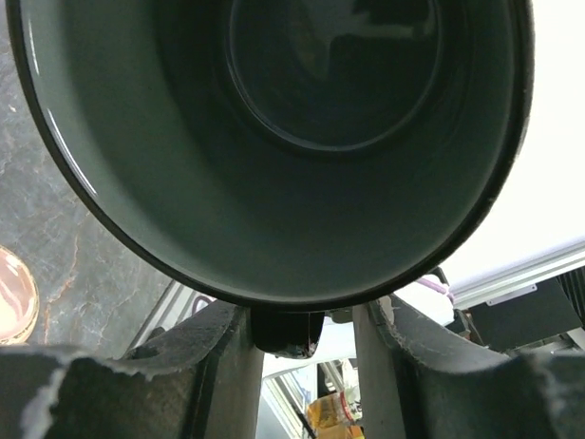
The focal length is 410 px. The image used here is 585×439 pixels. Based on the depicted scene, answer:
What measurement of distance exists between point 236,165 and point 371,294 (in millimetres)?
62

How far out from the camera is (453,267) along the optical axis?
846 millimetres

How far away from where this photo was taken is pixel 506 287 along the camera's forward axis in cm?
82.5

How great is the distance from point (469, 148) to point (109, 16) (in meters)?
0.089

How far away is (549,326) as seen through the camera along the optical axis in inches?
35.48

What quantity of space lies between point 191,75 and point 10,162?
47.1 centimetres

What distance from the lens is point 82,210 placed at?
1.889ft

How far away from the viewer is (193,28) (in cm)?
12.3

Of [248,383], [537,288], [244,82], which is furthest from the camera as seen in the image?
[537,288]

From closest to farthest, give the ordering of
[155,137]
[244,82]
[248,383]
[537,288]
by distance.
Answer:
[248,383]
[155,137]
[244,82]
[537,288]

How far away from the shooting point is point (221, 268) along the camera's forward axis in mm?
101

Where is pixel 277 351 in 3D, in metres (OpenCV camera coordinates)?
(-0.004, 0.036, 0.113)

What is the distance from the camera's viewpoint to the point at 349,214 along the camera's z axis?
0.364ft

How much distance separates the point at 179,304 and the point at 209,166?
0.626 metres

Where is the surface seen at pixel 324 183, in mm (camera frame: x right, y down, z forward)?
(10, -11, 124)

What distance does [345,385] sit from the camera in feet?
4.697

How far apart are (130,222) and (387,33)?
8.5 centimetres

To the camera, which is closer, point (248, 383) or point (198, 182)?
point (248, 383)

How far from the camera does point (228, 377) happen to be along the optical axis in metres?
0.069

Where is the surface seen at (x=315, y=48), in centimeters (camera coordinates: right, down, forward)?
(0.7, -5.0, 12.0)

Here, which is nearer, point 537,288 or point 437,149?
point 437,149

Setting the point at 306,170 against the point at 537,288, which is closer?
the point at 306,170

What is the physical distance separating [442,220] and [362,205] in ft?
0.109
